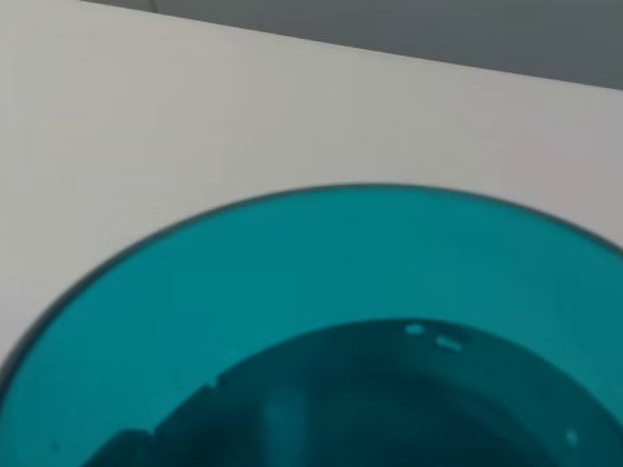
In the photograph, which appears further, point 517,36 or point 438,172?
point 517,36

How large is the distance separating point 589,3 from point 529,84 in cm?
16.4

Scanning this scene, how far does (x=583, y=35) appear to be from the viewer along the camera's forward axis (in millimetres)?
466

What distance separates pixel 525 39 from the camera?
0.485 meters

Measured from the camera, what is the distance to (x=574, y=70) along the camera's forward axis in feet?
1.577

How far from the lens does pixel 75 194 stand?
0.997 feet

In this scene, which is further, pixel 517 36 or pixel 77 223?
pixel 517 36

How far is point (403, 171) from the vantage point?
0.936 feet

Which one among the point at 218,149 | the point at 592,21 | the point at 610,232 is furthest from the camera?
the point at 592,21

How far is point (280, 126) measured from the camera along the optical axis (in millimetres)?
326

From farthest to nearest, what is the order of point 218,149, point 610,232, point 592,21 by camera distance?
point 592,21 > point 218,149 > point 610,232

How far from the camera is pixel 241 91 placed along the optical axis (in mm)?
360

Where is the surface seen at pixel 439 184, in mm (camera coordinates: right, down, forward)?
(45, -17, 275)

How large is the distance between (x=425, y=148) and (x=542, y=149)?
4.2 centimetres

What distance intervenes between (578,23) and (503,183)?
9.47 inches

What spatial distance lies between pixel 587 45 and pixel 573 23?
0.62 inches

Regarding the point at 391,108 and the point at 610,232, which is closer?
the point at 610,232

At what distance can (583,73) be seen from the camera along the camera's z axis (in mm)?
479

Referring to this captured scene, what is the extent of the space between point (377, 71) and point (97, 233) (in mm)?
149

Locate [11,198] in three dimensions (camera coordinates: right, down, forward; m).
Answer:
(-0.116, -0.013, 0.309)

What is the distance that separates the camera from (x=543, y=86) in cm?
32.1

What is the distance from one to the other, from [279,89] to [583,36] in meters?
0.215

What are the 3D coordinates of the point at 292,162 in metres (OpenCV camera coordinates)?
(-0.007, -0.027, 0.301)
